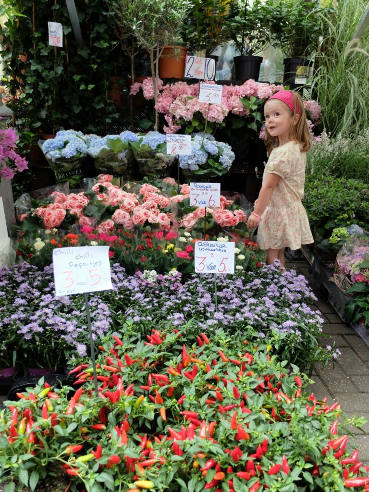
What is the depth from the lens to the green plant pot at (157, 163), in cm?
356.4
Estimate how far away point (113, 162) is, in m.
3.52
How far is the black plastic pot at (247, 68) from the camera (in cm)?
470.3
